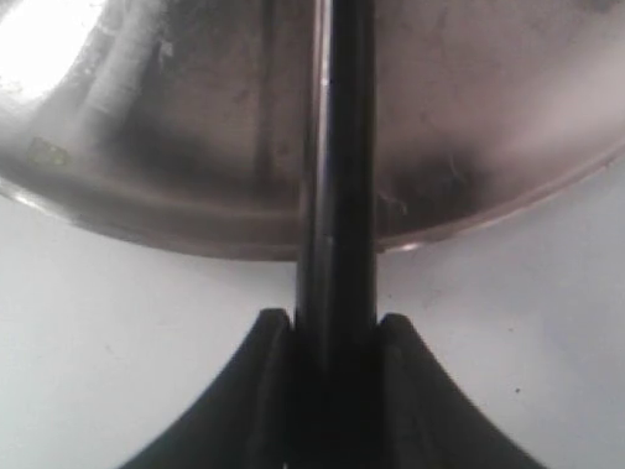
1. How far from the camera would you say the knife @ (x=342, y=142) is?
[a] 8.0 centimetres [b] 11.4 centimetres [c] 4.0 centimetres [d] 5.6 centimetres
b
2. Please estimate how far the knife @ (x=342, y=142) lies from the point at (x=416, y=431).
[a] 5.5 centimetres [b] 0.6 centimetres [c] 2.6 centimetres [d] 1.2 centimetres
a
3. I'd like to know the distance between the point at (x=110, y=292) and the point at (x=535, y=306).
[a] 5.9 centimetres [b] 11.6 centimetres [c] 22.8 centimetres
b
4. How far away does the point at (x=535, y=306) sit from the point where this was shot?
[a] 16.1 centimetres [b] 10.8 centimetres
a
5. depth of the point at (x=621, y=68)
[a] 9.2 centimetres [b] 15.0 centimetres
b
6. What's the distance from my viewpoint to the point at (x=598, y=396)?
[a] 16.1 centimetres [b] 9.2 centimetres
a
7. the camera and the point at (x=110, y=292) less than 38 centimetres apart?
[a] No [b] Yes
b
